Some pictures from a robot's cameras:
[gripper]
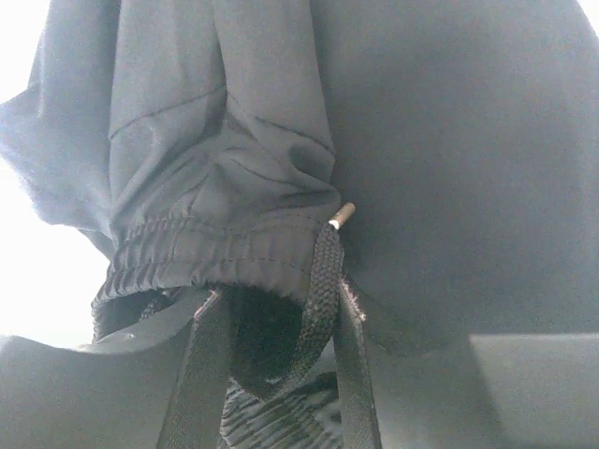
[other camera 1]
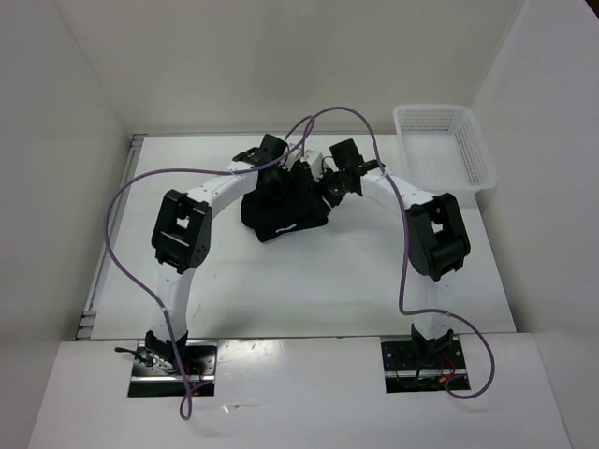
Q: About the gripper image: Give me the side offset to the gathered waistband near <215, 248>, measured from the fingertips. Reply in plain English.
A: Taken left-right from the claw, the gathered waistband near <215, 248> is located 2.1 cm to the left.
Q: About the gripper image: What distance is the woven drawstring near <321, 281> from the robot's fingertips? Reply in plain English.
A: Measured at the fingertips, my distance to the woven drawstring near <321, 281> is 3.6 cm.
